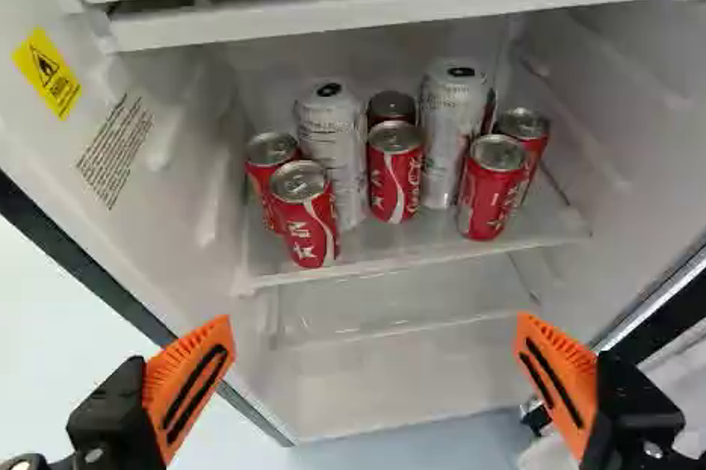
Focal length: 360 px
### How far should the jaws open to grab the outermost red can at 395,145 (cm)? Tell me briefly.
Roughly 5.3 centimetres.

### What's the grasp width for the dark-topped can at 492,177 (cm)? Tell me briefly.
5.5 centimetres, roughly.

### From the image, estimate how long the outermost red can at 395,145 really is. I need it in cm. Tell me briefly.
10.7 centimetres.

### How much length does the dark-topped can at 492,177 have (cm)? Answer in a sentence.
It measures roughly 10.8 centimetres.

### the depth at the outermost red can at 395,145 (cm)? Answer in a sentence.
The depth is 35.4 centimetres.

